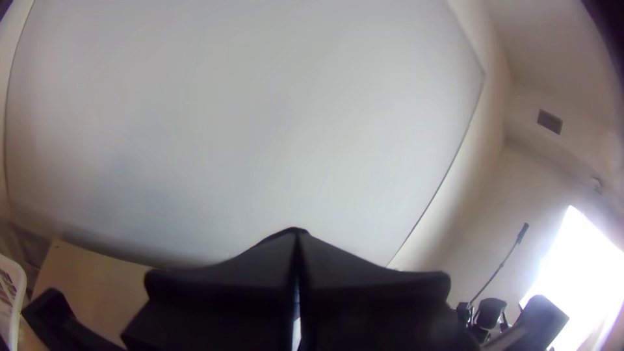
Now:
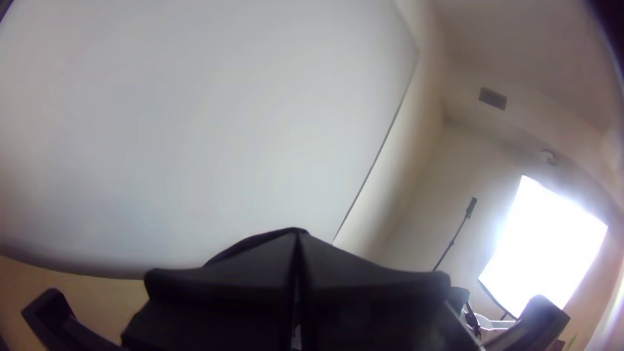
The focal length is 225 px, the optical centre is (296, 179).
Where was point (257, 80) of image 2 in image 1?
[350, 109]
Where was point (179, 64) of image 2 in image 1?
[284, 91]
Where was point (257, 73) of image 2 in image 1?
[351, 102]
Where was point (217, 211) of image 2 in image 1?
[303, 220]
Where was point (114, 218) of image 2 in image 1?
[209, 220]
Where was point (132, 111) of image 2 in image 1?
[239, 130]
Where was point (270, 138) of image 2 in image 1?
[357, 160]
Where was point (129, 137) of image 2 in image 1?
[235, 152]
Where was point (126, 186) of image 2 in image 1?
[226, 194]
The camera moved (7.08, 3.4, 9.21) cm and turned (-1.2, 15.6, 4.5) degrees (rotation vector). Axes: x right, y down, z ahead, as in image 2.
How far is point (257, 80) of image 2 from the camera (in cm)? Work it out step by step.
Same point in image 1: (350, 109)
Lens distortion: too large to triangulate
Depth by eye ≈ 53.8 cm
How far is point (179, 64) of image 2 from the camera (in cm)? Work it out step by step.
Same point in image 1: (284, 91)
Lens distortion: too large to triangulate
Depth by eye ≈ 39.4 cm
